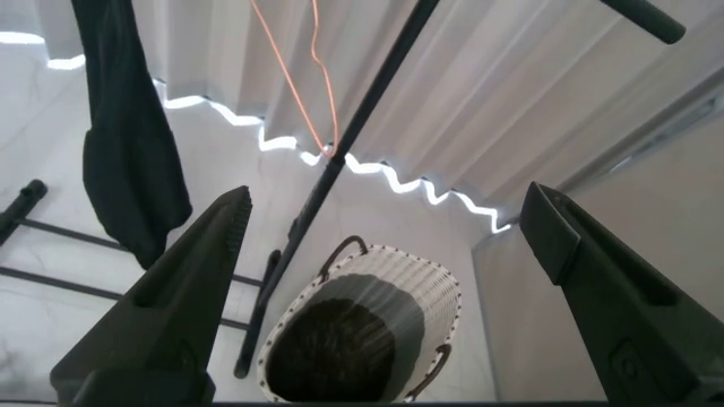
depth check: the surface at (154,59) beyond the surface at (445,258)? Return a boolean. False
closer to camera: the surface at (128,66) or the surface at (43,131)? The surface at (128,66)
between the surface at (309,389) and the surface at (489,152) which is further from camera The surface at (489,152)
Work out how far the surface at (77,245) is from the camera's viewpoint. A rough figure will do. 102cm
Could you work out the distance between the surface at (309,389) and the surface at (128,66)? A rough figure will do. 92cm
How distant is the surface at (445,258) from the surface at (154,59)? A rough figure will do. 134cm
